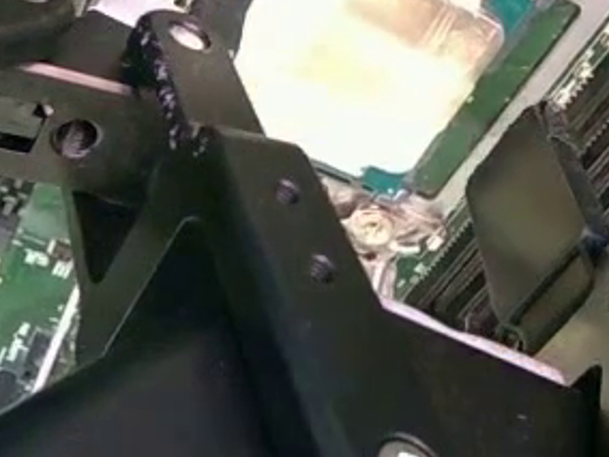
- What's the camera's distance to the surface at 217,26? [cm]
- Around 15.3 centimeters.
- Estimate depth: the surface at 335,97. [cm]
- Around 15.7 centimeters.
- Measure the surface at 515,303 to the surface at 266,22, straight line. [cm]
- Around 6.4 centimeters.
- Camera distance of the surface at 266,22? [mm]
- Around 147 millimeters.
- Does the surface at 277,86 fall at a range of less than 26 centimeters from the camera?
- Yes.
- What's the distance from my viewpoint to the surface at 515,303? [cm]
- Around 12.6 centimeters.
